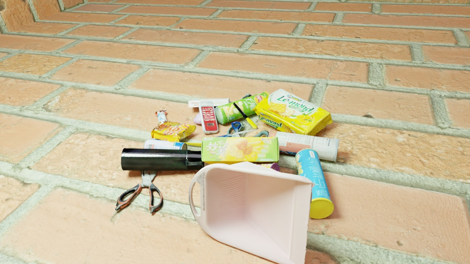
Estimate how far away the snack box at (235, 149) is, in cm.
97.3
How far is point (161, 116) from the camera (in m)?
1.267
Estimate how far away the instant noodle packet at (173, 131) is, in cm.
116.8
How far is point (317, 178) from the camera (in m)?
0.883
